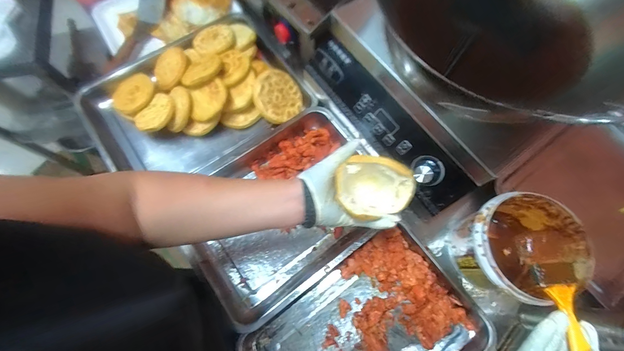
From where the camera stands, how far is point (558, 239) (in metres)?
0.499

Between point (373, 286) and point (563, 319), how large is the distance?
29.0 cm

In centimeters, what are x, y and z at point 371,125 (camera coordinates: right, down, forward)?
(11.6, -9.7, 56.6)

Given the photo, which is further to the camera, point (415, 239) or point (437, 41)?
point (437, 41)

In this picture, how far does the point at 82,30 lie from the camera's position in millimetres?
1269

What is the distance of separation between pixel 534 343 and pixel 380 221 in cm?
22.4

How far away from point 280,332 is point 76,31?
152.1 cm

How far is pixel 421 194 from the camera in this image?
53.1 cm

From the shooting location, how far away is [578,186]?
0.656 meters

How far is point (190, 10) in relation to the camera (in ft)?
2.550

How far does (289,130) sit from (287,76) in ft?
0.453

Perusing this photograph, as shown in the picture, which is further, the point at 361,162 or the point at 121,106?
the point at 121,106

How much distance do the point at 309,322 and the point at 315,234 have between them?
0.162m

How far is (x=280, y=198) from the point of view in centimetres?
37.0

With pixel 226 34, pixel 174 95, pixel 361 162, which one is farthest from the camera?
pixel 226 34

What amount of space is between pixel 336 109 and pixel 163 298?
49.7 cm

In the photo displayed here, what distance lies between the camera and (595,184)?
2.163 feet

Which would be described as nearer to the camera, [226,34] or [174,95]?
[174,95]

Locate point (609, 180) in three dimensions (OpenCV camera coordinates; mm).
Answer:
(681, 11, 665)

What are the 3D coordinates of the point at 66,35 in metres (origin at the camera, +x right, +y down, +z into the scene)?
(-1.079, -0.614, 1.275)

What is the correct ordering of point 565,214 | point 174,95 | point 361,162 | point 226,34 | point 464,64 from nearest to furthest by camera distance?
point 361,162 < point 565,214 < point 174,95 < point 226,34 < point 464,64

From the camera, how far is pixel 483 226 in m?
0.470

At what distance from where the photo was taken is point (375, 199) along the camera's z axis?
46.4 cm
